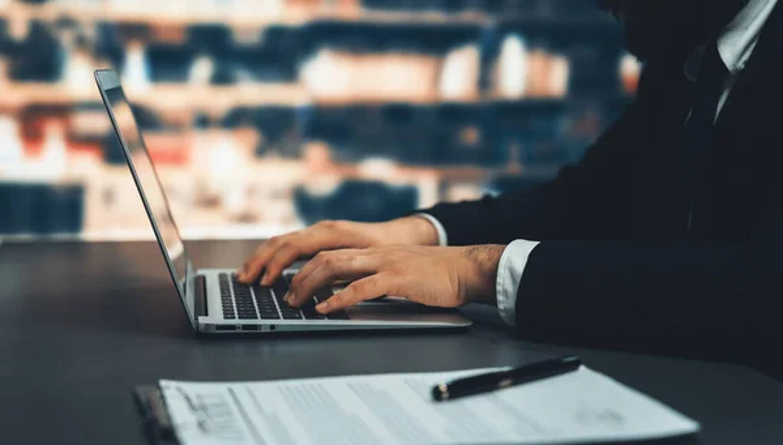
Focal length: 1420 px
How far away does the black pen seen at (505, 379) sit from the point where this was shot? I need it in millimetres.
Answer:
~951 mm
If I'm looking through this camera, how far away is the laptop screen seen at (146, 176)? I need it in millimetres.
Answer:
~1292 mm
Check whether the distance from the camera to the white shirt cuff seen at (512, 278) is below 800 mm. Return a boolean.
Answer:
false
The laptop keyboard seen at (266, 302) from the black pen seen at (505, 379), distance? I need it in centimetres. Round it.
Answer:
~30 cm
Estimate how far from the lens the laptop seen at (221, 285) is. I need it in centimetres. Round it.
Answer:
~126 cm
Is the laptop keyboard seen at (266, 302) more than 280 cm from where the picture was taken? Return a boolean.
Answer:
false
